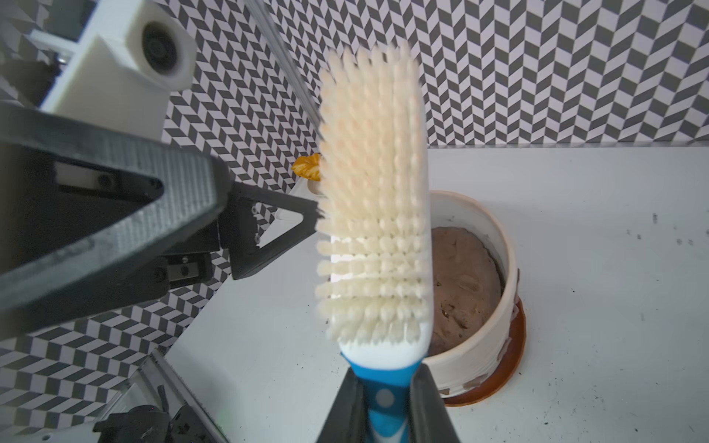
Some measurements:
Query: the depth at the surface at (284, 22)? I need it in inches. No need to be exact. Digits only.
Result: 25
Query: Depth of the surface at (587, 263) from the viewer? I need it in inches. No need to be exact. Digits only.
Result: 14
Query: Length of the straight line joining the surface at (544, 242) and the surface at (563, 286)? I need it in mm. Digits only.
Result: 73
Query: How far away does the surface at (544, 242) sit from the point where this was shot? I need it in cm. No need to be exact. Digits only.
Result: 39
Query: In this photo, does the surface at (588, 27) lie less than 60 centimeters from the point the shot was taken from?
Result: Yes
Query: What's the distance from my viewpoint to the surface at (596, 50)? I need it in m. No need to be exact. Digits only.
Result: 0.40
